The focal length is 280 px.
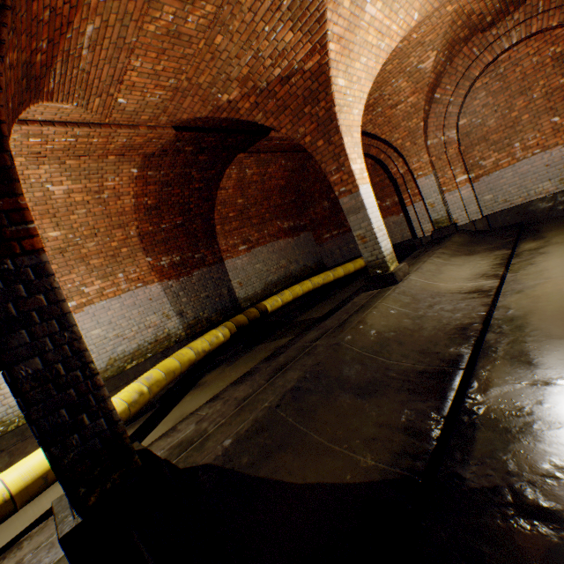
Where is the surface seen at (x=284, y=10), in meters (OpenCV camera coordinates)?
(0.03, -3.51, 3.64)

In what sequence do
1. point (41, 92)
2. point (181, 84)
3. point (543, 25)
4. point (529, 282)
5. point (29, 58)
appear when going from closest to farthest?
point (29, 58), point (41, 92), point (529, 282), point (181, 84), point (543, 25)

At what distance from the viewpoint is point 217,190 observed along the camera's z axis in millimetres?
8289

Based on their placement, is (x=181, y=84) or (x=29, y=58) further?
(x=181, y=84)

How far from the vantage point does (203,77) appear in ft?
14.5

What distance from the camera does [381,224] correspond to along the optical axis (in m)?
5.32

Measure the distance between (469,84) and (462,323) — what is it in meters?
7.26

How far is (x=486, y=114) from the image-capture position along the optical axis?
7430 millimetres

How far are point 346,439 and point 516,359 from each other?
5.89 ft

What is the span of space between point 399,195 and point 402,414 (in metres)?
9.07

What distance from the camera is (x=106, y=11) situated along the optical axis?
289 centimetres

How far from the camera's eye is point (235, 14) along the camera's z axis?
3623 millimetres

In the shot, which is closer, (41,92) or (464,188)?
(41,92)

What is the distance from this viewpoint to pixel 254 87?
15.2 feet

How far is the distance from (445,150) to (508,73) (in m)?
1.99

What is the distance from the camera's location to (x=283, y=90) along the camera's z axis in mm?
4617

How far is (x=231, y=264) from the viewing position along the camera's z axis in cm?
891

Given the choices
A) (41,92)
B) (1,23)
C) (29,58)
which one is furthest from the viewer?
(41,92)

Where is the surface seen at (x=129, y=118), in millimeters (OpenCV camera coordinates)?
(-2580, -2758, 4758)

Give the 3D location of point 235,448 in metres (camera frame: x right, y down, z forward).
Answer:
(-0.37, 1.33, 2.25)

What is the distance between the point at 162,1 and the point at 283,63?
1.76 metres

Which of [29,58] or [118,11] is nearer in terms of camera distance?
[29,58]

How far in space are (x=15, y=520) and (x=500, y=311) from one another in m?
6.57
